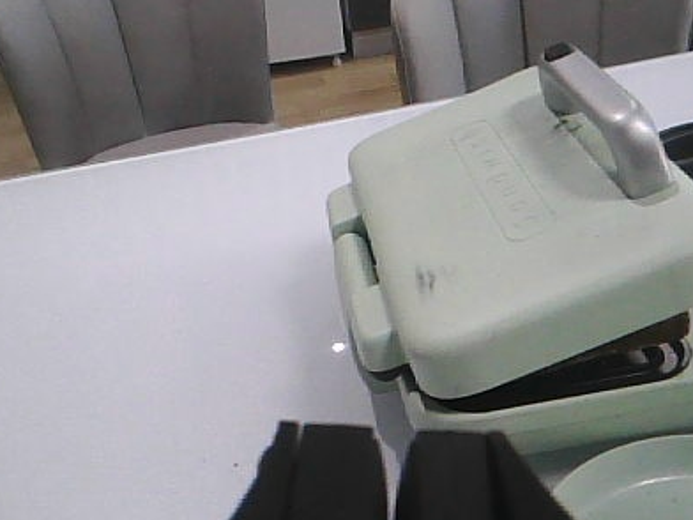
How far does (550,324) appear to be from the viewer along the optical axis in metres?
0.39

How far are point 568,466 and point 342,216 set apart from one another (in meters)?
0.21

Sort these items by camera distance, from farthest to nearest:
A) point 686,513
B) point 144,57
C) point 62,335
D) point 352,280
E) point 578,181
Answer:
point 144,57 → point 62,335 → point 352,280 → point 578,181 → point 686,513

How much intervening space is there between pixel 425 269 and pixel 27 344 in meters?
0.32

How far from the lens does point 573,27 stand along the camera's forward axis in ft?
4.52

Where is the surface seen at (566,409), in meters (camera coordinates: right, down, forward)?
(0.106, 0.072, 0.412)

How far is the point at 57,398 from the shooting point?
559 mm

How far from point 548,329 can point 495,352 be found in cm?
2.6

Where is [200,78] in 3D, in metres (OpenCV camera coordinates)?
(-0.278, -0.347, 1.699)

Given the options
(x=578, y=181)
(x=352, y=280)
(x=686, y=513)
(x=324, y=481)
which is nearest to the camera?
(x=324, y=481)

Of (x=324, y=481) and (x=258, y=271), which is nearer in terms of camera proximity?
(x=324, y=481)

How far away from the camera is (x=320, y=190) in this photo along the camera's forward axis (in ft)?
2.55

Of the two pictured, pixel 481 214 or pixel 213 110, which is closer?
pixel 481 214

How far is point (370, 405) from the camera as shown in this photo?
51.6cm

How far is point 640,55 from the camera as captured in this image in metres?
1.35

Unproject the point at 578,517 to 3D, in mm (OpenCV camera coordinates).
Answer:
(112, 124, 409)

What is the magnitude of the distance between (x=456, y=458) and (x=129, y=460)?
0.43 metres

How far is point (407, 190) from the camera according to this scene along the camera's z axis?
0.52m

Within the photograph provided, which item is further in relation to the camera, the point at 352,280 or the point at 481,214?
the point at 352,280

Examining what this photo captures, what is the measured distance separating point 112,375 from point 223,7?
1.18m

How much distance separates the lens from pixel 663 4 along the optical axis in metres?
1.30

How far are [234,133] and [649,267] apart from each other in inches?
53.89

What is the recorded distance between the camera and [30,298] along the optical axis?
0.67 metres
